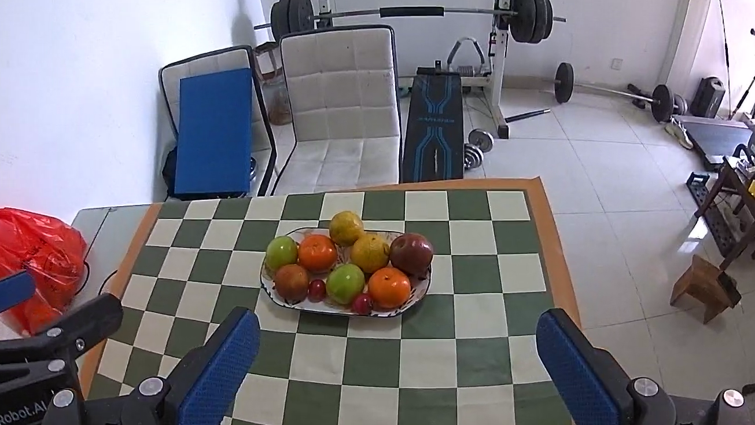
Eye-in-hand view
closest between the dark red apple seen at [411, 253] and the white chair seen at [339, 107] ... the dark red apple
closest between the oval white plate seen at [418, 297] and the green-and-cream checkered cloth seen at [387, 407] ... the green-and-cream checkered cloth
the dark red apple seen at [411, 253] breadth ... 65 mm
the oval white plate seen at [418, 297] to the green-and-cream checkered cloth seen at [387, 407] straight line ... 170 mm
